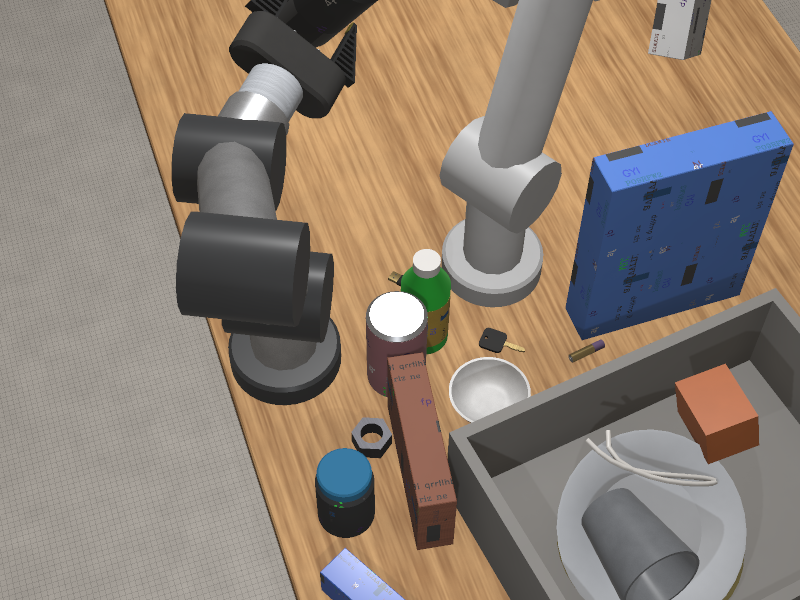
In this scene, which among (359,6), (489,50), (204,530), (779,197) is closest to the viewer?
(359,6)

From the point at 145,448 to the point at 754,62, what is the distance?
1.148 meters

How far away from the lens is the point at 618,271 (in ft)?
4.873

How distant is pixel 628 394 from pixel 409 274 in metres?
0.270

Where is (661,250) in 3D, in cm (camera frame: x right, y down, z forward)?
(28.3, -5.4, 148.0)

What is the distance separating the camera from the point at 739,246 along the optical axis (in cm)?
152.8

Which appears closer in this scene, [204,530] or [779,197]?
[779,197]

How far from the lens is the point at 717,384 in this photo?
4.553 ft

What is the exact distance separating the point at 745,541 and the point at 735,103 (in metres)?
0.659

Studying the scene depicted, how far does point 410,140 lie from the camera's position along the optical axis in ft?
5.767

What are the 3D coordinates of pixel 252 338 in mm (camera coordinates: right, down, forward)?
(-161, 42, 1491)

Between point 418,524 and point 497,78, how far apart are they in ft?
1.521

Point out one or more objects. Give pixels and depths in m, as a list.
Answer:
- cup (637,548): 1.276 m
- jar (345,493): 1.358 m

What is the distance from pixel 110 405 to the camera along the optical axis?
7.614ft

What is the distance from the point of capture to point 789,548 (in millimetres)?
1427

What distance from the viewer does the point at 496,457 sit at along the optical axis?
1438 mm

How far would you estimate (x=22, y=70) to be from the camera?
2.777 m

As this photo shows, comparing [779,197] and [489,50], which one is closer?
[779,197]
